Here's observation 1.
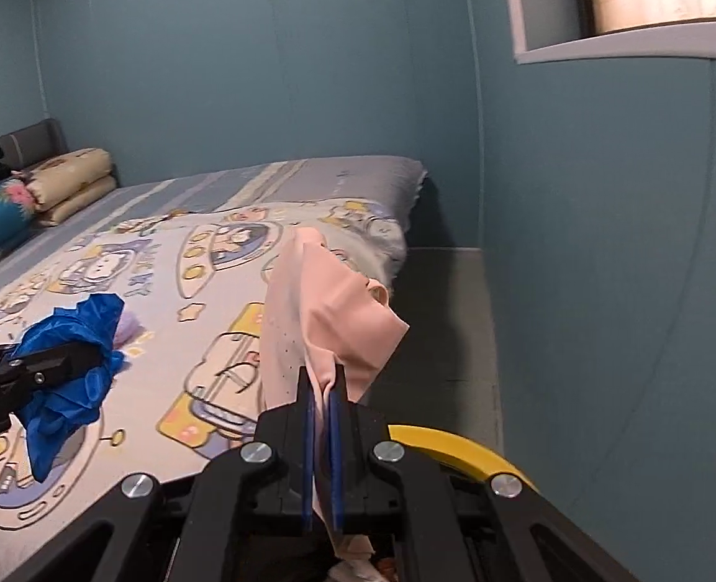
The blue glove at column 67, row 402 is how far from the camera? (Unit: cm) 13.8cm
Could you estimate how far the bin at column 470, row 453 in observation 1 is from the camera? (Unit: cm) 29.3cm
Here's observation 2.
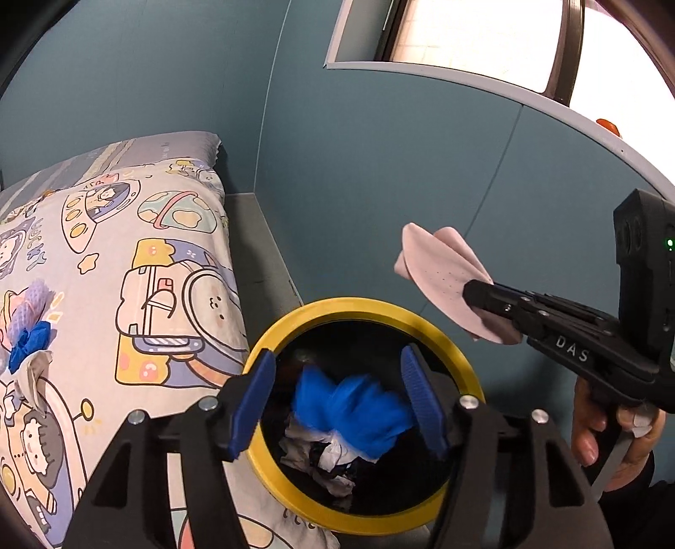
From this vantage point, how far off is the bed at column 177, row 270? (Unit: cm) 31.4cm
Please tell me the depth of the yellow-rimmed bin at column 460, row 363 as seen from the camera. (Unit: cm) 28.8cm
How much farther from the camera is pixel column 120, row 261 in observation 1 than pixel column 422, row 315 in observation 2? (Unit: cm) 34.9cm
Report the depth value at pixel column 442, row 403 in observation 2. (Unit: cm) 7.5cm
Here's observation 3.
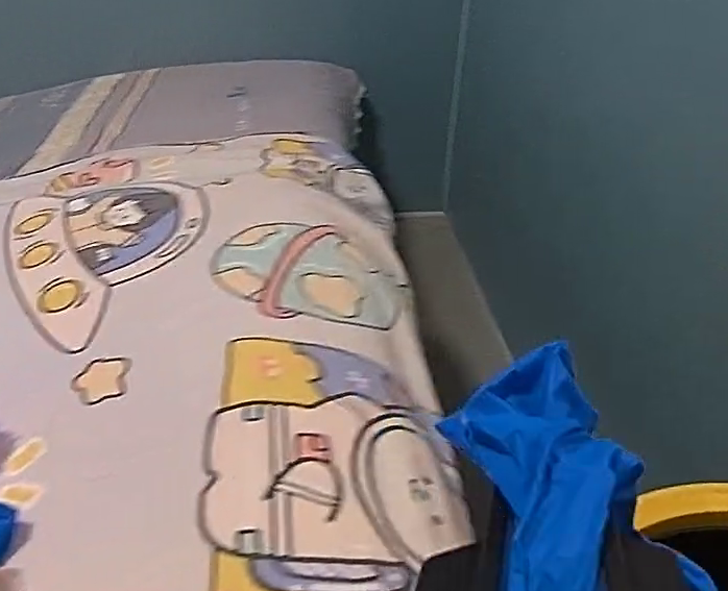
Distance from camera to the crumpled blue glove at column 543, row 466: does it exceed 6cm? yes
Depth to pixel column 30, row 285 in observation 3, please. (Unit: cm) 58.1cm
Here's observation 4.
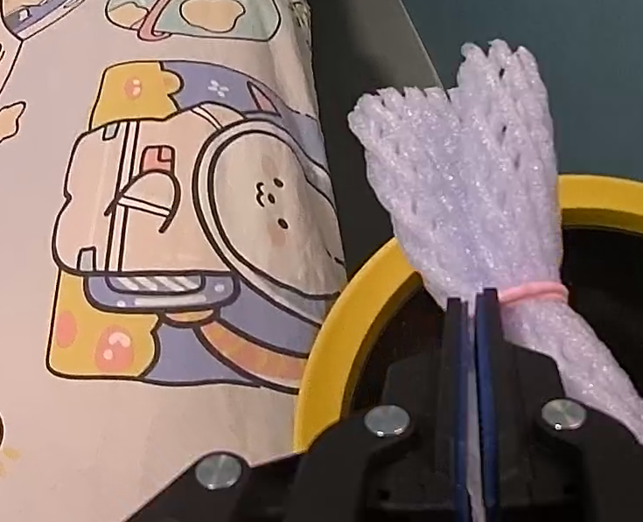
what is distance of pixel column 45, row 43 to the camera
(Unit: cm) 43.9cm
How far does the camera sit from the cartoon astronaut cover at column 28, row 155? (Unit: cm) 35.7cm
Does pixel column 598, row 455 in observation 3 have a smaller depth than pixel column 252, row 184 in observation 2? yes
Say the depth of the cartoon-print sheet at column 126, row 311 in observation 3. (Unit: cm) 53.0cm
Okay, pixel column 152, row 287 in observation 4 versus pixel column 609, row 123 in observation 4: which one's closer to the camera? pixel column 152, row 287 in observation 4
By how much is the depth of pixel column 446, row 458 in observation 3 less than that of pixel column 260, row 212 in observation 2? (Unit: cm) 99.4cm
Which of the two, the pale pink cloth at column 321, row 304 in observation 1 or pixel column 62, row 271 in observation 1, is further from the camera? pixel column 62, row 271 in observation 1
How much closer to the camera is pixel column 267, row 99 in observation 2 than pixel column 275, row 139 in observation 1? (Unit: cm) 48.6cm
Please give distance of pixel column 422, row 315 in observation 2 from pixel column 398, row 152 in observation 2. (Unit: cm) 31.6cm
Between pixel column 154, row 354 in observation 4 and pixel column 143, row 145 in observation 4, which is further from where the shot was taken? pixel column 143, row 145 in observation 4
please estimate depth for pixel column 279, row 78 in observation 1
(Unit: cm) 151.6cm
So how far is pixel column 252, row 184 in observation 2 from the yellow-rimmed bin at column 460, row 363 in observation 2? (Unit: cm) 167.4cm
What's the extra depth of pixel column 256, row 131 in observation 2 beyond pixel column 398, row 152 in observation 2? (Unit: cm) 88.2cm
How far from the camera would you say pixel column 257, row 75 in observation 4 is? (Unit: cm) 41.2cm
